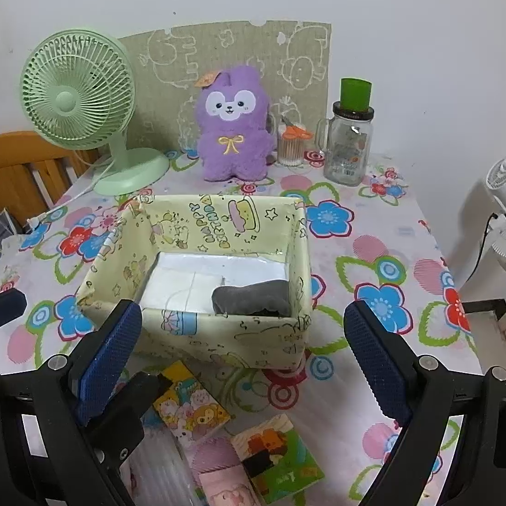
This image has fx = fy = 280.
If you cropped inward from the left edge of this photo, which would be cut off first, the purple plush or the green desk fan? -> The green desk fan.
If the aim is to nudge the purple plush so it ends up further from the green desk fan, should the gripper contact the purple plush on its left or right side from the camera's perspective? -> Left.
